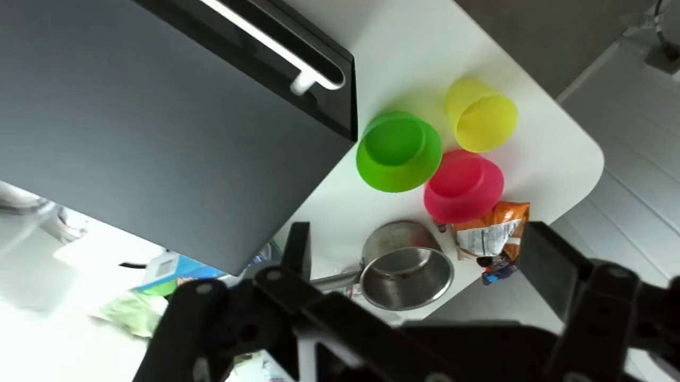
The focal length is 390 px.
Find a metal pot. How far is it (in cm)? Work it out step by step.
Location: (406, 267)
Edges: (363, 248), (411, 309)
Size in pixels = √((411 - 363)² + (309 - 248)²) = 78 px
Real size ≈ 13.7 cm
Depth = focal length · real size / size in pixels = 390 · 13.7 / 78 = 68.5 cm
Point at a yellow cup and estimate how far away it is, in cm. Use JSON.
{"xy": [486, 121], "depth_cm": 52.4}
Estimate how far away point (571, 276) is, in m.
0.13
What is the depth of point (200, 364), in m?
0.08
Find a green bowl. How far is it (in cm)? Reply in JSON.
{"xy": [399, 152], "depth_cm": 57.8}
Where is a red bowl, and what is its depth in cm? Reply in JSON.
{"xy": [463, 185], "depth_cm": 61.2}
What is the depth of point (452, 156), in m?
0.58
